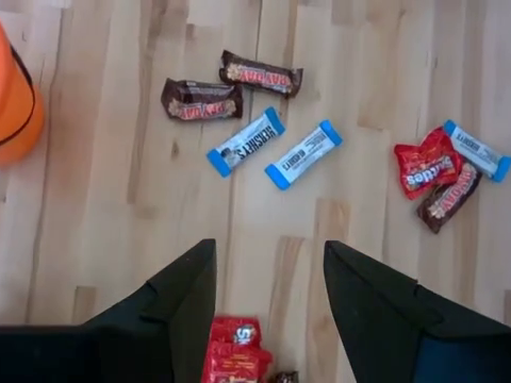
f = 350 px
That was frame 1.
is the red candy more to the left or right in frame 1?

Right

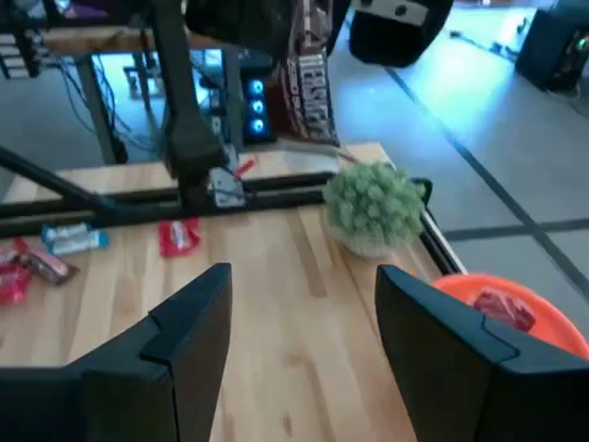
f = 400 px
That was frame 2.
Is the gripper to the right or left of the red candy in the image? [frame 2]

Left

